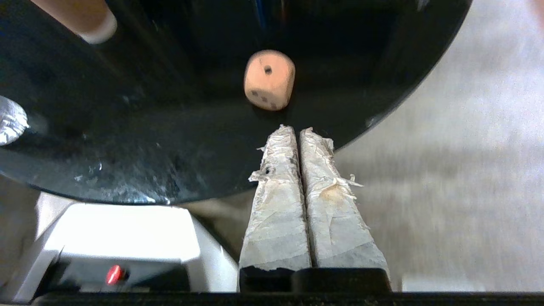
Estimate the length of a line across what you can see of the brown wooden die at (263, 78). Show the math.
True size ≈ 5.3 cm
Edges: (244, 75), (293, 84)
Apparent size = √((293 - 244)² + (84 - 75)²) = 50 px
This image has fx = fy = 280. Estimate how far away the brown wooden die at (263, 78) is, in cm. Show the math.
Depth = focal length × true size / apparent size = 280 × 5.3 / 50 = 29.7 cm
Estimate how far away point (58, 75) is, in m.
0.390
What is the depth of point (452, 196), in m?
0.653
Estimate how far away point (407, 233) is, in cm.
65.4
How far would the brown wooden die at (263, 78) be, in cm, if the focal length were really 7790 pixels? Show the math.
Depth = focal length × true size / apparent size = 7790 × 5.3 / 50 = 825.7 cm
